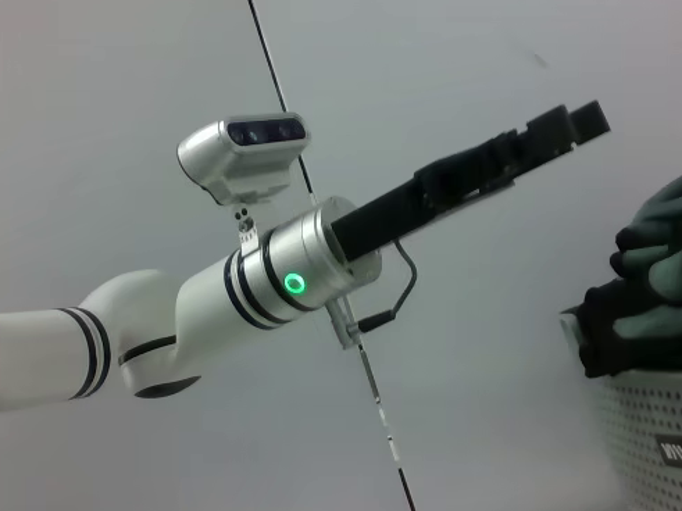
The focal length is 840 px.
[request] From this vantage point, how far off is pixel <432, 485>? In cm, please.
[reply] 75.7 centimeters from the camera.
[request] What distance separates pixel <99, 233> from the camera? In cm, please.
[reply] Pixel <99, 233> sits about 73.6 centimeters away.
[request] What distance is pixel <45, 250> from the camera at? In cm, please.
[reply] The camera is 73.2 centimeters from pixel <45, 250>.
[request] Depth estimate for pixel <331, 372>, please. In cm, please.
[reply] Its depth is about 75.7 centimeters.
